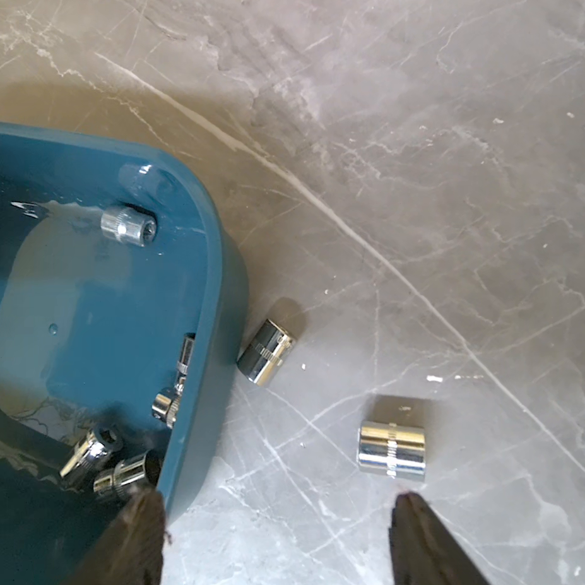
<question>How wide should I open the fingers to get around the shiny metal socket at (389,443) in cm? Number only.</question>
<answer>2.5</answer>
<question>how far away is the silver socket at (127,225) from the shiny metal socket at (389,443)
Use cm. Number only.</question>
<answer>15.6</answer>
